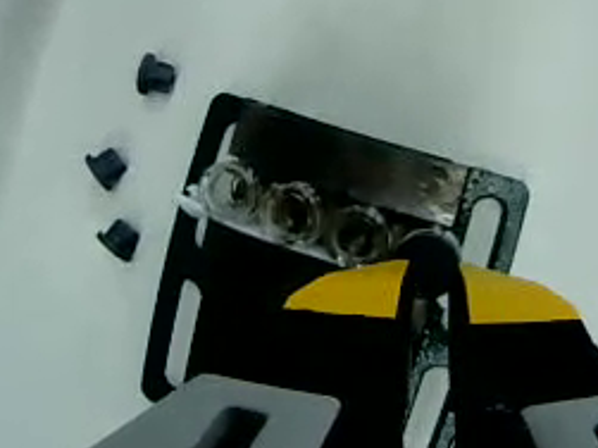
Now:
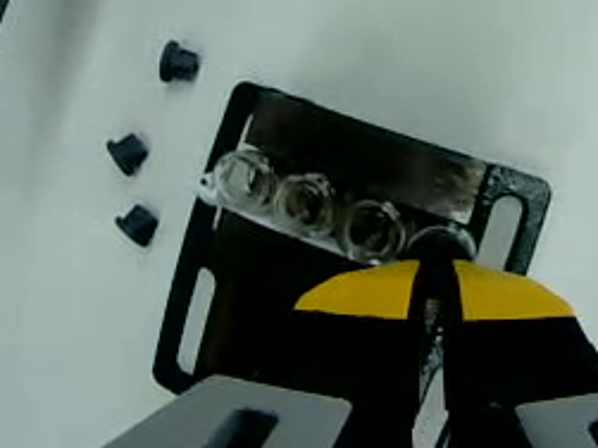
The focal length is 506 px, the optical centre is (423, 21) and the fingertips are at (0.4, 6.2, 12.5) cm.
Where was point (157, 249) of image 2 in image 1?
[140, 263]
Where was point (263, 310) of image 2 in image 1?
[255, 317]
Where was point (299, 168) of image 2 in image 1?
[283, 177]
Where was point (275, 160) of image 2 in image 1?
[259, 170]
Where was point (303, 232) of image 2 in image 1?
[290, 240]
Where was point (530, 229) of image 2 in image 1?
[510, 230]
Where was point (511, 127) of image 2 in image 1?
[488, 129]
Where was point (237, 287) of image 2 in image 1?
[222, 297]
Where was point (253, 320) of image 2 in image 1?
[245, 327]
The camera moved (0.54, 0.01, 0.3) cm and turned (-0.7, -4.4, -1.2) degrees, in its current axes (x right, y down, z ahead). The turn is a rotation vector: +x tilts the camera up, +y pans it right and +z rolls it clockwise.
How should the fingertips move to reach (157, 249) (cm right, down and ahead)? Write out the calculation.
Same point in image 1: (140, 263)
Lens distortion: too large to triangulate
Estimated depth ≈ 18.4 cm
Right of the camera ≈ -11.7 cm
Down from the camera ≈ 10.0 cm
Offset = (right, down, depth) - fingertips = (-11.7, 10.0, 18.4) - (0.4, 6.2, 12.5) = (-12.1, 3.8, 5.9) cm
Between the fingers? no
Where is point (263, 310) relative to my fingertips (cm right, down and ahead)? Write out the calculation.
Same point in image 1: (255, 317)
Lens distortion: too large to triangulate
Estimated depth ≈ 15.5 cm
Right of the camera ≈ -5.8 cm
Down from the camera ≈ 10.5 cm
Offset = (right, down, depth) - fingertips = (-5.8, 10.5, 15.5) - (0.4, 6.2, 12.5) = (-6.2, 4.3, 3.0) cm
Between the fingers? no
